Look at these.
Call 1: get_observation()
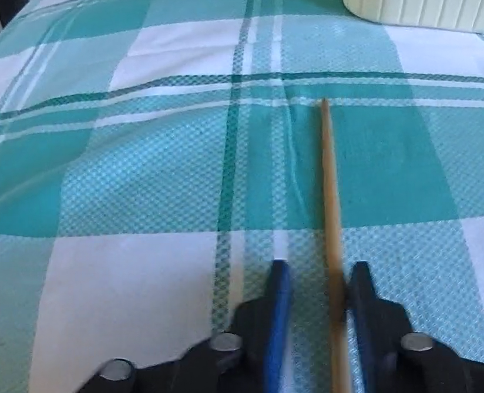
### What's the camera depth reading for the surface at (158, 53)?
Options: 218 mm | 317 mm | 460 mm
218 mm

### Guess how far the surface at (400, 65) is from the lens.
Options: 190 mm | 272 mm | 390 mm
190 mm

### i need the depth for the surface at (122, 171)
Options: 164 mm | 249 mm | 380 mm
164 mm

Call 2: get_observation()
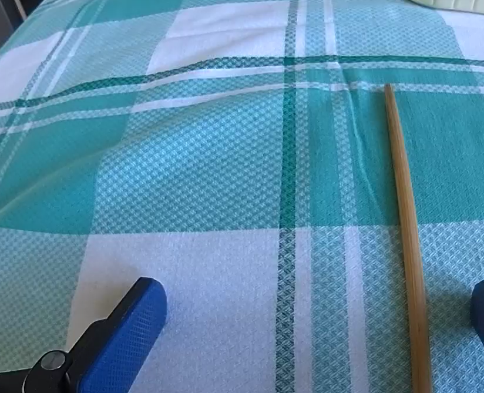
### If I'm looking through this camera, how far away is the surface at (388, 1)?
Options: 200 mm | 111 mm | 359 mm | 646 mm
200 mm

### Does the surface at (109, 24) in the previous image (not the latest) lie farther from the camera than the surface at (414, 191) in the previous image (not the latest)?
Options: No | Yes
Yes

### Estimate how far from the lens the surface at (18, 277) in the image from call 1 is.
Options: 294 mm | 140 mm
140 mm

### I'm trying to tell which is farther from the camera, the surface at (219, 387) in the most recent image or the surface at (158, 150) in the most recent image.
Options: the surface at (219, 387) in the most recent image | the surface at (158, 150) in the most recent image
the surface at (158, 150) in the most recent image

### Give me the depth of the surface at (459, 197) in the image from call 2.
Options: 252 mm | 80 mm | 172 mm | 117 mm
117 mm

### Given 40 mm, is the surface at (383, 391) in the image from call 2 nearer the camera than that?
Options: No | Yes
No

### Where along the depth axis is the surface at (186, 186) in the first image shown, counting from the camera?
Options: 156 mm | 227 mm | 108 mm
156 mm

